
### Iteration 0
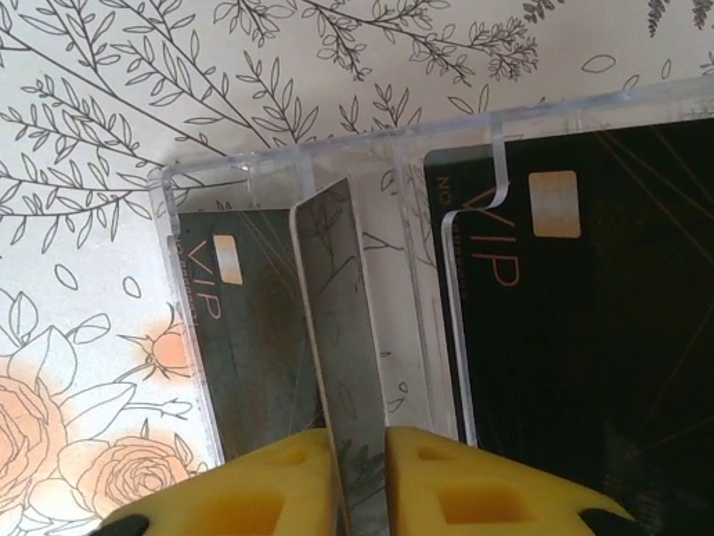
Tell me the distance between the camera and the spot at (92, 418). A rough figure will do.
About 142 millimeters from the camera.

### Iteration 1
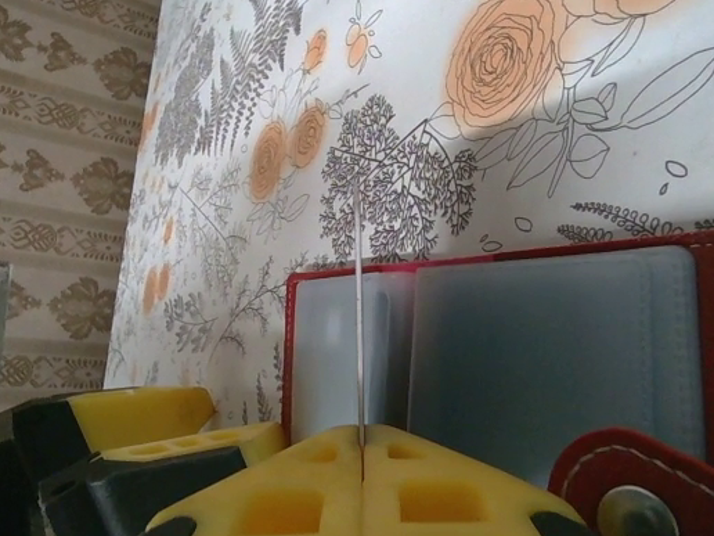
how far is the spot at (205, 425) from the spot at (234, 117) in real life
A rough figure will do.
roughly 173 millimeters
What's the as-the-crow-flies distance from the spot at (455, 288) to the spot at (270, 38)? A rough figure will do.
213 millimeters
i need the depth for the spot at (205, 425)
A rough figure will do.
The camera is 277 millimeters from the spot at (205, 425).
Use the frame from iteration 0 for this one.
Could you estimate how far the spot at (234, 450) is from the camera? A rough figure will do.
The depth is 134 millimeters.
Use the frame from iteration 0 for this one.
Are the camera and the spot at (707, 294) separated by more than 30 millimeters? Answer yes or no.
yes

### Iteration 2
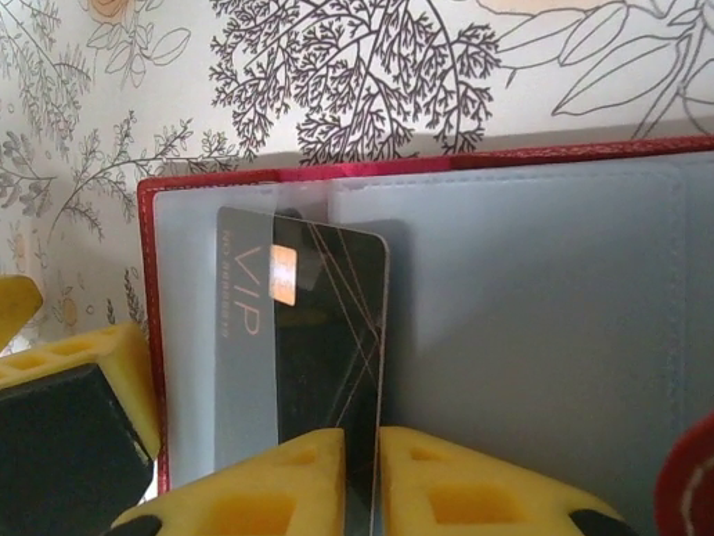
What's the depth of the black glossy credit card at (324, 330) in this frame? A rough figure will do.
107 millimeters, roughly.
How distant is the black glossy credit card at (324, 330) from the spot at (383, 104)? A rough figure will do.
The distance is about 45 millimeters.

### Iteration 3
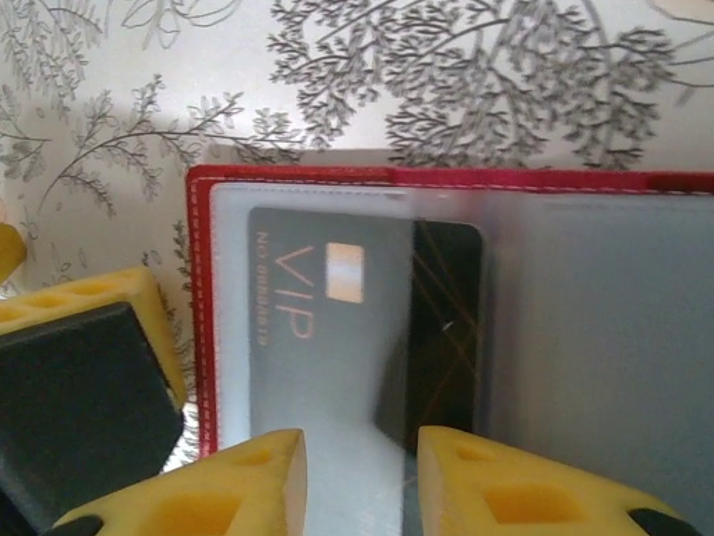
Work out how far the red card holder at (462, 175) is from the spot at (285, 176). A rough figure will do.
I get 41 millimeters.
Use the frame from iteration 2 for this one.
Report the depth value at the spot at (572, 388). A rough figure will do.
It's roughly 80 millimeters from the lens.
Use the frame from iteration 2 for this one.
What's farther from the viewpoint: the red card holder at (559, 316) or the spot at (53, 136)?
the spot at (53, 136)
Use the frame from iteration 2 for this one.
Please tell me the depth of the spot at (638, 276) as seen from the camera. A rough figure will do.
Maybe 73 millimeters.
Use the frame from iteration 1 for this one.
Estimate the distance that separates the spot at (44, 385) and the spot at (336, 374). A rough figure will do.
Estimated: 533 millimeters.
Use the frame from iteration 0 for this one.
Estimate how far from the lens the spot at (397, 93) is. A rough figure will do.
149 millimeters.
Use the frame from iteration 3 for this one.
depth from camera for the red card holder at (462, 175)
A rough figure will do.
It's 93 millimeters away.
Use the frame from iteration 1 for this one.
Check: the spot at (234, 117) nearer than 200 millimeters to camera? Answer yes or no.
no
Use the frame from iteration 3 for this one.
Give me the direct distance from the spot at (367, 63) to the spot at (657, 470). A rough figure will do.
About 86 millimeters apart.
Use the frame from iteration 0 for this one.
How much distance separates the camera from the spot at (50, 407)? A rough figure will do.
The depth is 139 millimeters.
